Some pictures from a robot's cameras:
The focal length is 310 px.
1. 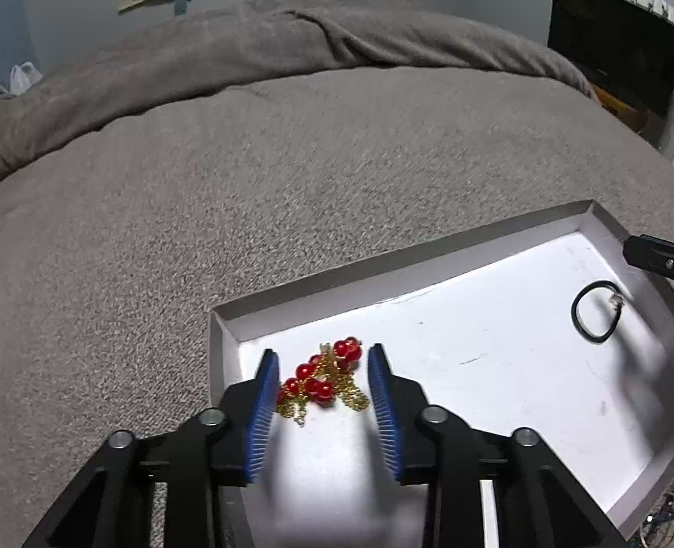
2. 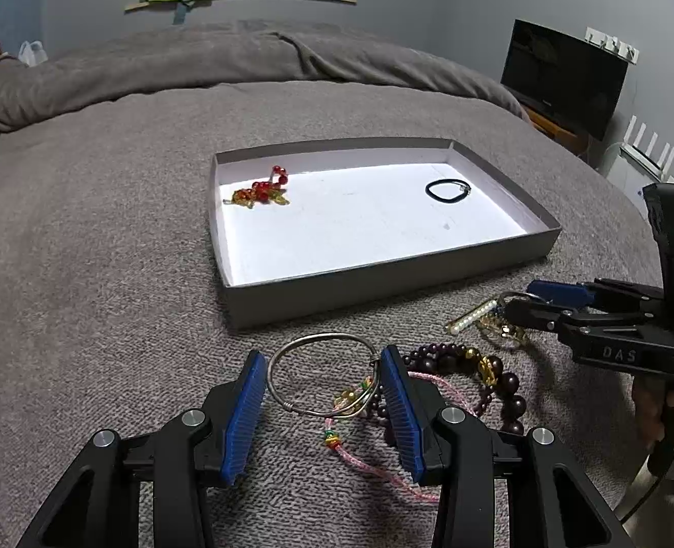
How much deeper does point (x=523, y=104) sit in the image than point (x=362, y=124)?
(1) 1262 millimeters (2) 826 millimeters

2

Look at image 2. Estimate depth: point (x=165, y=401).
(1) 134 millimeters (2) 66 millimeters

1

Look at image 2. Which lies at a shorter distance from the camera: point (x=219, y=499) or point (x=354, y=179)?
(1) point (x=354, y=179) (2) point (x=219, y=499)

2

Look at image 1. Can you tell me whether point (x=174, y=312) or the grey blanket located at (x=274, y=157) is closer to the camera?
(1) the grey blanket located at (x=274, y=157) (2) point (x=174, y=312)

2

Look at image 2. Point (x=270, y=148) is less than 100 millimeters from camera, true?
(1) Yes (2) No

2

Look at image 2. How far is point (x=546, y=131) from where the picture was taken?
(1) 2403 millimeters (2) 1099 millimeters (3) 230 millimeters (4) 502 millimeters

2

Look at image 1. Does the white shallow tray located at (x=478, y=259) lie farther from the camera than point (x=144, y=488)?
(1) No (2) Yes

2

